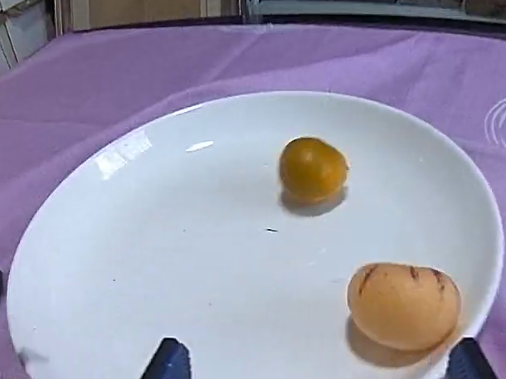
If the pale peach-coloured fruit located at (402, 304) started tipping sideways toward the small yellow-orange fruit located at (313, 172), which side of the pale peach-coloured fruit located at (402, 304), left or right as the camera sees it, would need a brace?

left

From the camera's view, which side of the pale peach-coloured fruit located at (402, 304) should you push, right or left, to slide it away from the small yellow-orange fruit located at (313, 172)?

left

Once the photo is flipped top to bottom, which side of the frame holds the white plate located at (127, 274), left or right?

left

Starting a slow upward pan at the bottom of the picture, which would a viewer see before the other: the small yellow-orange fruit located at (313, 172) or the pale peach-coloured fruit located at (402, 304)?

the pale peach-coloured fruit

